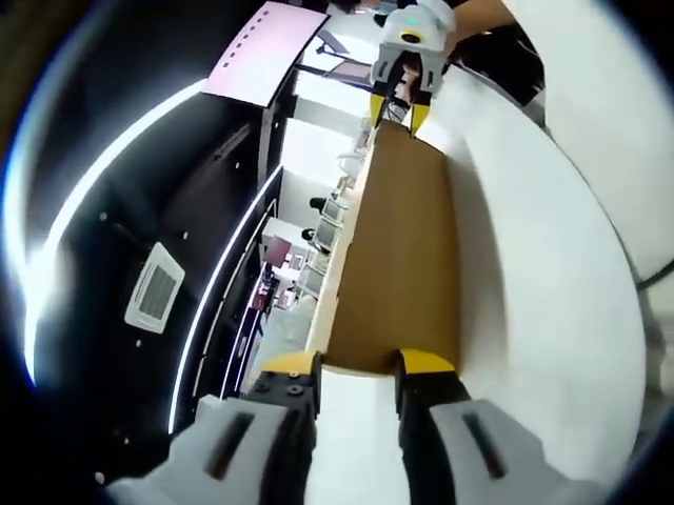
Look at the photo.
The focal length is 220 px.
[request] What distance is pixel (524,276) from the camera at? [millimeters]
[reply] About 116mm.
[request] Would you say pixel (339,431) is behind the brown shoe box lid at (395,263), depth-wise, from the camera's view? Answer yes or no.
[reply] Yes.
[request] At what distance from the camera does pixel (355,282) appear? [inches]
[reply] Roughly 5in from the viewpoint.
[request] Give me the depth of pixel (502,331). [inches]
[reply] Roughly 5in from the viewpoint.
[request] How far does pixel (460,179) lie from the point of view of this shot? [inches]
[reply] 9in or so.
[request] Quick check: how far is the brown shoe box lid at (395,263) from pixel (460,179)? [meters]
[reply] I'd say 0.16m.
